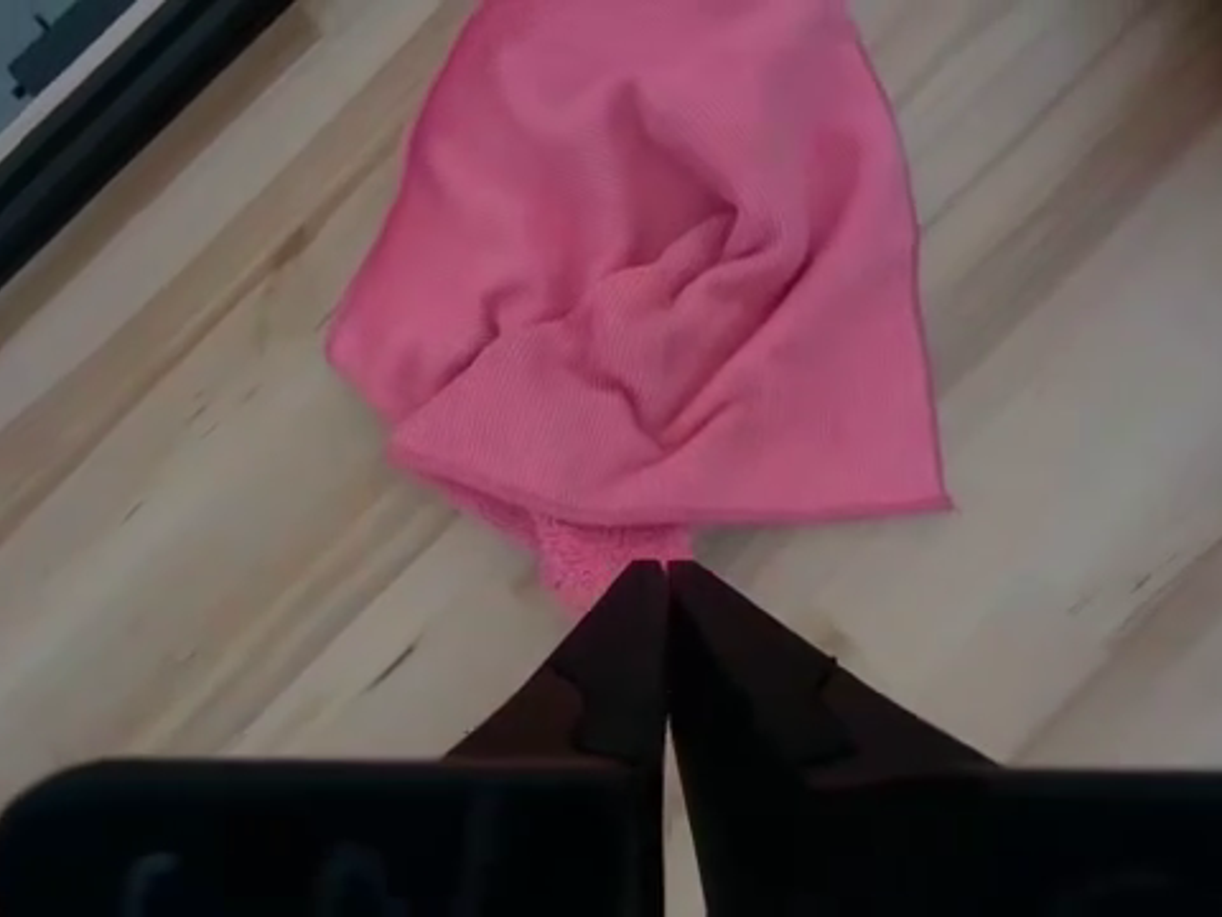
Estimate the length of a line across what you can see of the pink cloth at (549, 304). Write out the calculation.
Actual size ≈ 21.3 cm
Endpoints: (329, 330), (919, 262)
Size in the image = √((919 - 329)² + (330 - 262)²) = 594 px
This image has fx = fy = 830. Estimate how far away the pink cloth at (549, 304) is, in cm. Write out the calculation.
Depth = focal length × actual size / size in the image = 830 × 21.3 / 594 = 29.8 cm
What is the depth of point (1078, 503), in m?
0.307
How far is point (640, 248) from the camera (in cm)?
29.2
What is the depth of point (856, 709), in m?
0.067
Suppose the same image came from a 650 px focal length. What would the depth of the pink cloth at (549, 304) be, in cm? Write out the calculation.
Depth = focal length × actual size / size in the image = 650 × 21.3 / 594 = 23.3 cm
